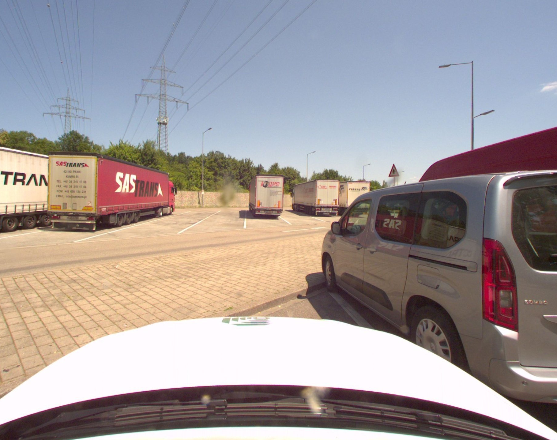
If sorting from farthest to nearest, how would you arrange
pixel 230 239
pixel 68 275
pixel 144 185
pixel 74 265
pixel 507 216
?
pixel 144 185 → pixel 230 239 → pixel 74 265 → pixel 68 275 → pixel 507 216

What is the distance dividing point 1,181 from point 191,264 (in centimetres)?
1265

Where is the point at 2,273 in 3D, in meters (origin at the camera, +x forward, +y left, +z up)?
(5.82, 6.02, -1.16)

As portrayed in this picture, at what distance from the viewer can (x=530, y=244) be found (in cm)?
242

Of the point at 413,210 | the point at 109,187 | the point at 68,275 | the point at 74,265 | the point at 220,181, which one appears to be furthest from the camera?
the point at 220,181

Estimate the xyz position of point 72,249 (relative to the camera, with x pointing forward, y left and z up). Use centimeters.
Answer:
(951, 716, -100)

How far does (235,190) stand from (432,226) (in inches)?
2166

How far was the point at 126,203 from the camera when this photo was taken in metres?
17.5

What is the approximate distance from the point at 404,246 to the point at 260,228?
53.1 ft

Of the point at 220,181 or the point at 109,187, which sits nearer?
the point at 109,187

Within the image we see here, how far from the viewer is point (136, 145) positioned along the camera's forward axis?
42.1m

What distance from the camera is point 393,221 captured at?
3587mm

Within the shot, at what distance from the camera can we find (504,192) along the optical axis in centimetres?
236

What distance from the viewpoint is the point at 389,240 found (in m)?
3.45

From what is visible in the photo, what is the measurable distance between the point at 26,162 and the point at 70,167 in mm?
2594

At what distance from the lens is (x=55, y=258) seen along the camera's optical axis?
753 cm

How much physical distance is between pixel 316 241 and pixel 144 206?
587 inches

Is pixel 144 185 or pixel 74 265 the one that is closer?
pixel 74 265

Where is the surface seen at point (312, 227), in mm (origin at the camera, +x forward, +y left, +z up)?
(19838, -2044, -437)

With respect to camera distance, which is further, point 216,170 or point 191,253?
point 216,170

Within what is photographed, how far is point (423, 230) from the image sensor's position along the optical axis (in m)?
3.33

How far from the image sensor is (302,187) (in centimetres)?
3979

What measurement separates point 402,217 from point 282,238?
9.90 metres
